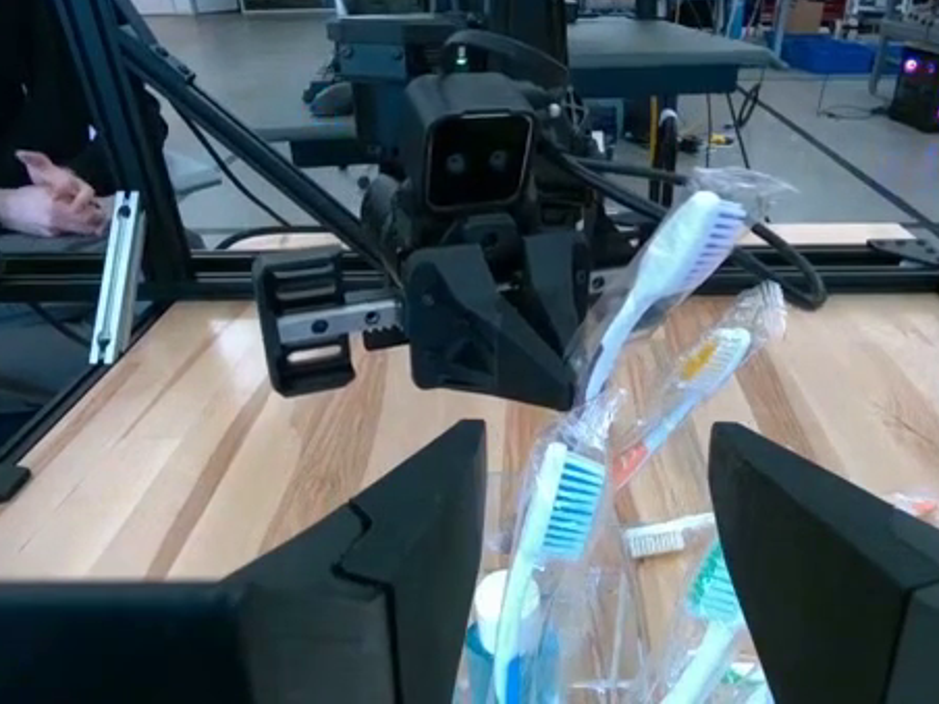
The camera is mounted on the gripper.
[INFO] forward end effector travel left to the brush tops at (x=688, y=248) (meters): 0.073
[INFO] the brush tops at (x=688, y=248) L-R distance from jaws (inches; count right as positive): 1.1
